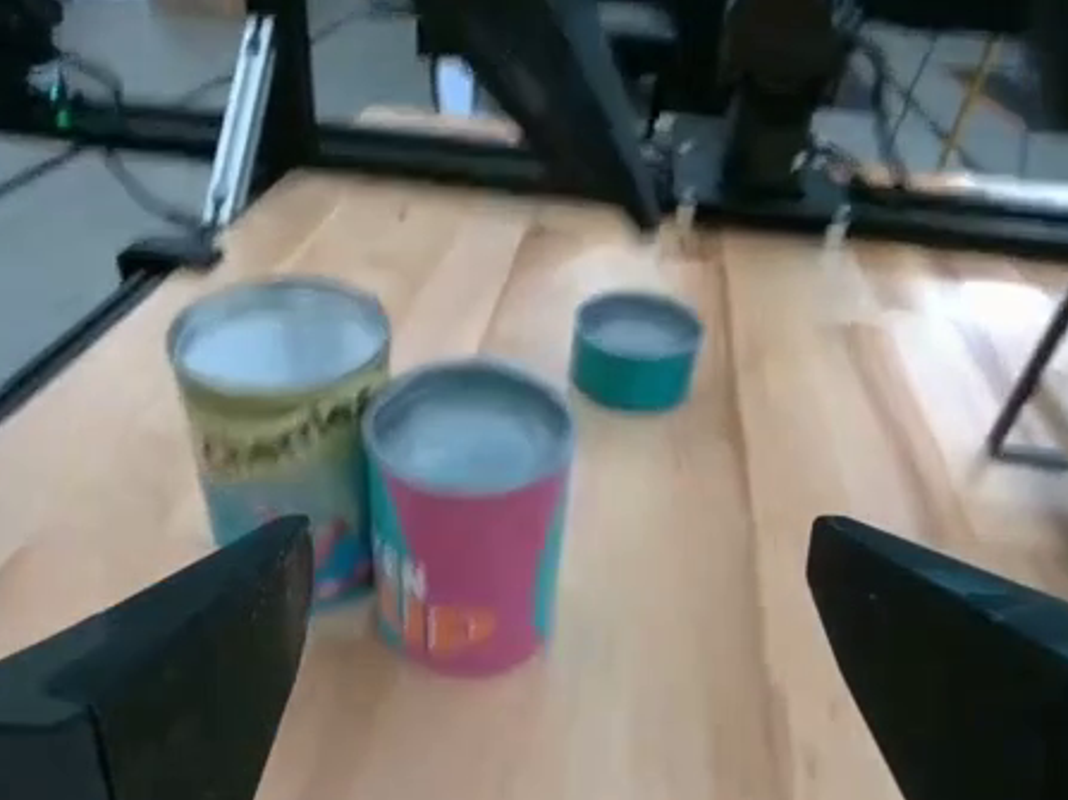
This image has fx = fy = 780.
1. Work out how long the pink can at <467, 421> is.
About 101 millimeters.
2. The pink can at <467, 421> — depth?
About 235 millimeters.
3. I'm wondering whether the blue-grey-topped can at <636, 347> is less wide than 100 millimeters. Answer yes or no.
Yes.
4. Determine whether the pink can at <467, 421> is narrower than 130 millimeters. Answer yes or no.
Yes.
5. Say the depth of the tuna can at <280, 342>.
About 237 millimeters.
